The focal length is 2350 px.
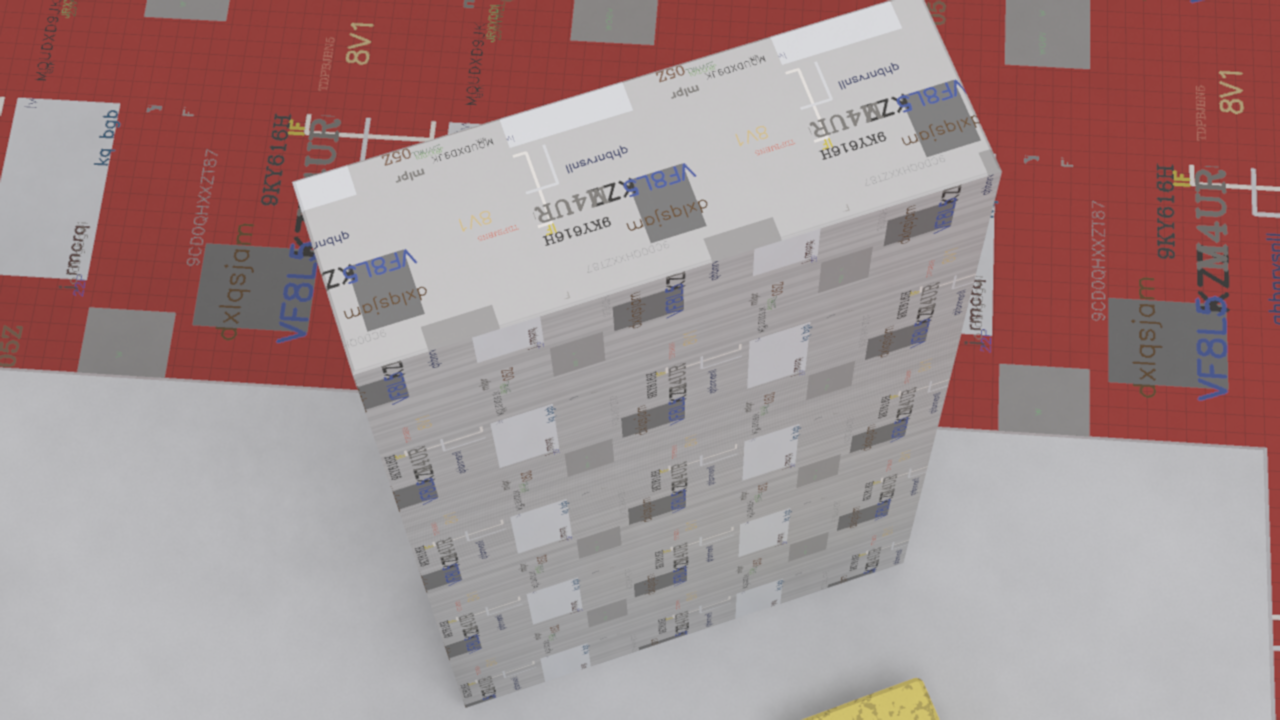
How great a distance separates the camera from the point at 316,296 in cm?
188.2

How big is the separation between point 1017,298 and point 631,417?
48.07 inches

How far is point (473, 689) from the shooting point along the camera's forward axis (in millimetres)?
874

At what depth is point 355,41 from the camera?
197.6cm

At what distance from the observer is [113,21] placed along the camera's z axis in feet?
6.53

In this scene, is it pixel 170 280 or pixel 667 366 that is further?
pixel 170 280

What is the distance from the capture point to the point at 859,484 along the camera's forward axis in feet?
2.65

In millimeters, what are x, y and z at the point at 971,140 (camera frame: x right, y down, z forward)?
(88, -58, 622)

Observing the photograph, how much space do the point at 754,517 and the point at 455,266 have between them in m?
0.23

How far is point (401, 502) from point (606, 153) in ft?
0.43

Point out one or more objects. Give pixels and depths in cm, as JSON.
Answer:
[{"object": "box", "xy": [663, 337], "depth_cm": 64.3}]

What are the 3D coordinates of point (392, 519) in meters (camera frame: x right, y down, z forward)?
(-0.097, 0.063, 0.924)

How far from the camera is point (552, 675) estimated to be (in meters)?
0.89

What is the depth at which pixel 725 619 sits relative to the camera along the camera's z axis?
0.90 m

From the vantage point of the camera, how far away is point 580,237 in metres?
0.61

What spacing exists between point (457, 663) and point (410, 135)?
45.05 inches

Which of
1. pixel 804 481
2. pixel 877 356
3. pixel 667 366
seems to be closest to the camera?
pixel 667 366

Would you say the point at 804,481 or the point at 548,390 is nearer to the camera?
the point at 548,390
